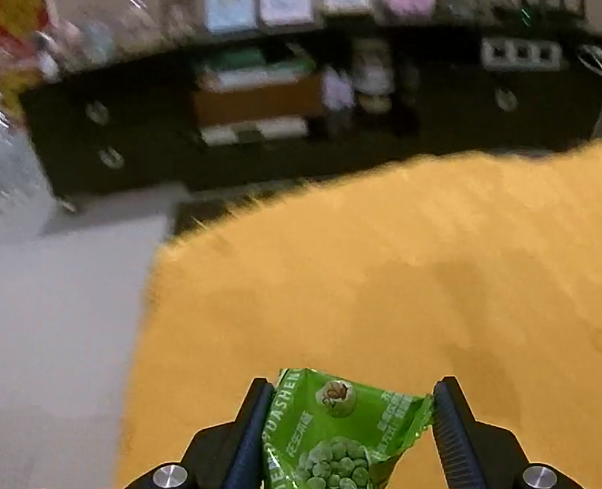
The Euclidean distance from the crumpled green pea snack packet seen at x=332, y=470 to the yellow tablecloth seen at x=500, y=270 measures 31.3 centimetres.
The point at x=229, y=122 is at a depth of 124.7 centimetres.
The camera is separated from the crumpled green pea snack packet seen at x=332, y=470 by 9.6 centimetres.
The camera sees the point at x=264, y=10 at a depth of 108.7 centimetres.
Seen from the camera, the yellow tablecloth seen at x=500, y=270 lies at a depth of 36.1 centimetres.
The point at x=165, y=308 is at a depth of 37.2 centimetres.
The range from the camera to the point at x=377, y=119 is 135.0 centimetres.
